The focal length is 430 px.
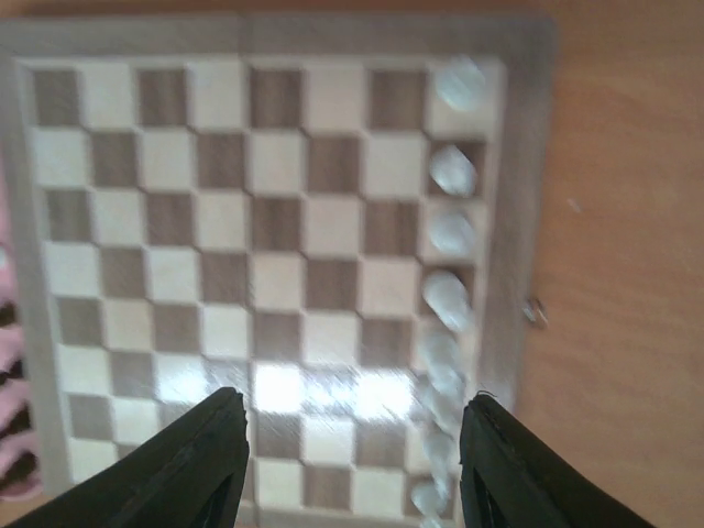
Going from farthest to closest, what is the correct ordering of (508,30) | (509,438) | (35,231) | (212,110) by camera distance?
(35,231) → (212,110) → (508,30) → (509,438)

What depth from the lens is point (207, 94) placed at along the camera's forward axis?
212mm

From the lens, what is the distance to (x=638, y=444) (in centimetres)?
25.2

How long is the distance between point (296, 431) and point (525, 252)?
0.159 metres

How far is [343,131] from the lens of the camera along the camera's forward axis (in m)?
0.209

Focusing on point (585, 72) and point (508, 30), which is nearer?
point (508, 30)

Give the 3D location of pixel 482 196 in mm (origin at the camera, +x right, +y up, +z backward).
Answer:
(63, 32, -209)

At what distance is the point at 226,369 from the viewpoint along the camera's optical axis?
0.241 meters

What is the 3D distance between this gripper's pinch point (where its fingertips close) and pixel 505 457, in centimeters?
3.7

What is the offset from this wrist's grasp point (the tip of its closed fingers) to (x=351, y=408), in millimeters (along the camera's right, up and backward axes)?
(-2, -47, -144)

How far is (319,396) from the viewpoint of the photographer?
239 mm

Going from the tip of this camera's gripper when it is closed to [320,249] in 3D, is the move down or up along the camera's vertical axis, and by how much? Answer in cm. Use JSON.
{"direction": "up", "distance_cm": 4.1}

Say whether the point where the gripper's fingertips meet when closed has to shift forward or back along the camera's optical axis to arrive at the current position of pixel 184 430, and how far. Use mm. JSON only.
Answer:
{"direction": "back", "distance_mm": 27}

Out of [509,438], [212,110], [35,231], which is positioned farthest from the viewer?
[35,231]

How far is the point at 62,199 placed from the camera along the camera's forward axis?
23.4 centimetres

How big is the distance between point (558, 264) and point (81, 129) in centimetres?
26.5

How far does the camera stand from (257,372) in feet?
0.787

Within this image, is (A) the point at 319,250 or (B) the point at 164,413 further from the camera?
(B) the point at 164,413

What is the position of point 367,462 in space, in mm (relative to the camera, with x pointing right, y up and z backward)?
(9, -114, -245)

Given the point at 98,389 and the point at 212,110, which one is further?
the point at 98,389

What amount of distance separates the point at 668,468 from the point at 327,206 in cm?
25.3

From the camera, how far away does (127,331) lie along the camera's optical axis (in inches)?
9.63

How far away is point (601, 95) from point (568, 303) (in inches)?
4.33

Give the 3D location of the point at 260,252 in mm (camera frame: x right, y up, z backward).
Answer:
(-48, 6, -225)

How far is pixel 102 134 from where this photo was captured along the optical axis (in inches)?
8.79

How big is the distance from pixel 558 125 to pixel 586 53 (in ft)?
0.120

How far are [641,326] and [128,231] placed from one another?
0.288m
